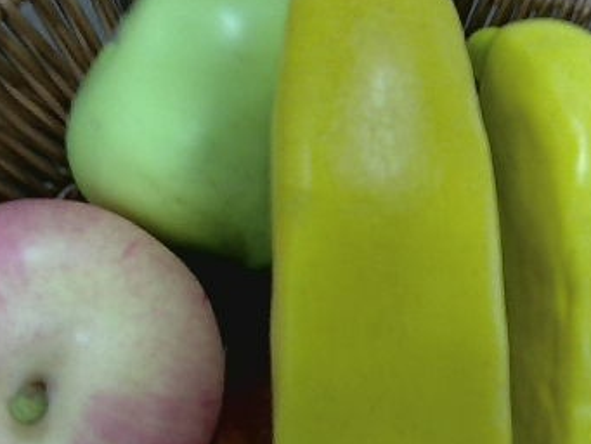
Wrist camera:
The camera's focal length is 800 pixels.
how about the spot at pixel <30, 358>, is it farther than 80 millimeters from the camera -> yes
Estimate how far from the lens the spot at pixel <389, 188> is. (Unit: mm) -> 101 millimeters
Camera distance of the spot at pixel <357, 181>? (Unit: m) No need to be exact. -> 0.10 meters
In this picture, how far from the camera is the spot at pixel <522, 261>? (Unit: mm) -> 120 millimeters
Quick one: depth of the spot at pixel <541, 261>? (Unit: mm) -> 116 millimeters
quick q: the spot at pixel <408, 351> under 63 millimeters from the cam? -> no
